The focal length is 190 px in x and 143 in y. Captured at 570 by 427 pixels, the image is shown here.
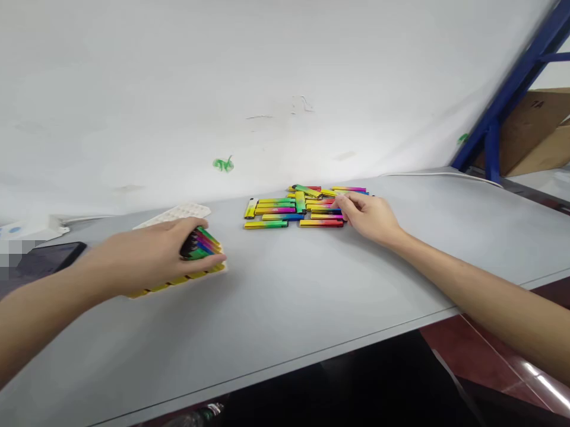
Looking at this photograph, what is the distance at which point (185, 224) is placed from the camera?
0.255m

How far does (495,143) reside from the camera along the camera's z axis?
1.285 feet

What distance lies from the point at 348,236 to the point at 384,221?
0.269 ft

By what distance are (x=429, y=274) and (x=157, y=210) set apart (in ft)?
1.742

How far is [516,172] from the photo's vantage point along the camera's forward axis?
1.331 feet

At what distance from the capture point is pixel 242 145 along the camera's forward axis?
386 mm

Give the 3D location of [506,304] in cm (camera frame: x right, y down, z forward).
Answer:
(22.0, 12.1, 15.5)

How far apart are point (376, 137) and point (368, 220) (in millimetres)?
301

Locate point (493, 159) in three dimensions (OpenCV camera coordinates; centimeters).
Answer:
(53.3, -18.5, 40.5)

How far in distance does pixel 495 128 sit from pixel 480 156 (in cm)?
10.4

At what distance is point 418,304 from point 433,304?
18 millimetres

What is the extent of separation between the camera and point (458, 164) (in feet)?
1.572

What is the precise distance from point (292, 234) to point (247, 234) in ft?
0.269

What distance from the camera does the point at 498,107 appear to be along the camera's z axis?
355 millimetres

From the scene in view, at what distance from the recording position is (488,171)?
1.365 ft

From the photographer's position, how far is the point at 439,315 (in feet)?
0.644

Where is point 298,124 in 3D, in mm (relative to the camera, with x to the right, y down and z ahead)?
(28, -228, 366)

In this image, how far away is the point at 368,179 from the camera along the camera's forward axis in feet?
1.610
